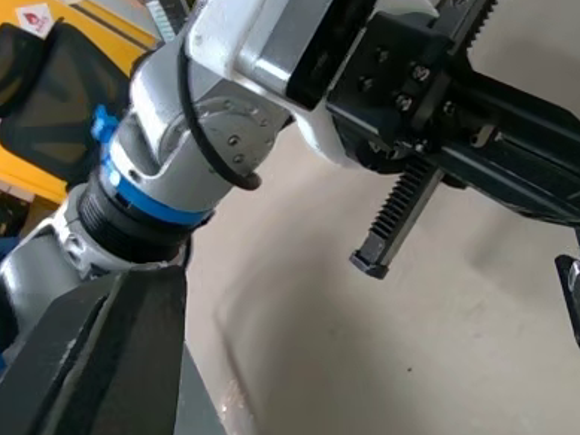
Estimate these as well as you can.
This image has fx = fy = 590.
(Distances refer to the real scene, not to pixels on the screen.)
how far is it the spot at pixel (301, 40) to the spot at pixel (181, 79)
118 millimeters
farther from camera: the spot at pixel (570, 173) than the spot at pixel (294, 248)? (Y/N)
N
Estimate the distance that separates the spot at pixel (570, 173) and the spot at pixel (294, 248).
196 millimeters
